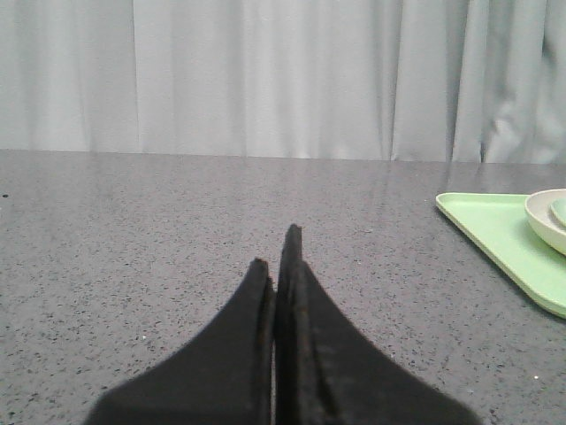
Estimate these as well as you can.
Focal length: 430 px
Checking: how far is the spot at (x=323, y=120) from my camera right now?
[A] 26.6 centimeters [B] 15.8 centimeters [C] 44.7 centimeters [D] 75.2 centimeters
Answer: D
how far is the spot at (x=380, y=309) from the spot at (x=523, y=41) in real life
[A] 38.2 centimeters [B] 63.1 centimeters
Answer: B
Could you estimate how far the spot at (x=523, y=41) is from the camera?
[A] 72.9 centimeters [B] 155.7 centimeters [C] 106.5 centimeters [D] 227.5 centimeters
Answer: A
Looking at this photo, what's the depth of the spot at (x=124, y=124)?
[A] 73.8 centimeters [B] 107.8 centimeters
Answer: A
Not the pixel distance, the real one: how far is the spot at (x=254, y=45) from the spot at (x=323, y=120)?
[A] 16.9 centimeters [B] 9.3 centimeters [C] 5.1 centimeters
Answer: A
Which is nearer to us in this shot, the spot at (x=380, y=309) or the spot at (x=248, y=253)?
[A] the spot at (x=248, y=253) [B] the spot at (x=380, y=309)
Answer: B
Need depth of the spot at (x=314, y=212) from the camera.
[A] 33.8 centimeters [B] 49.5 centimeters
Answer: B
